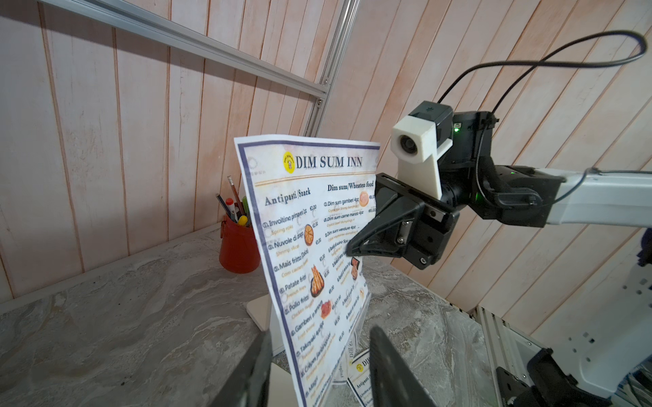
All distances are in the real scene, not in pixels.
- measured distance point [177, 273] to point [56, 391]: 20.1 cm
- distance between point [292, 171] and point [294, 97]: 62.1 cm
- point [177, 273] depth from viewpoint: 44.3 cm
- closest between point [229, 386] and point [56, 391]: point [229, 386]
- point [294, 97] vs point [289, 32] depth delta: 12.8 cm
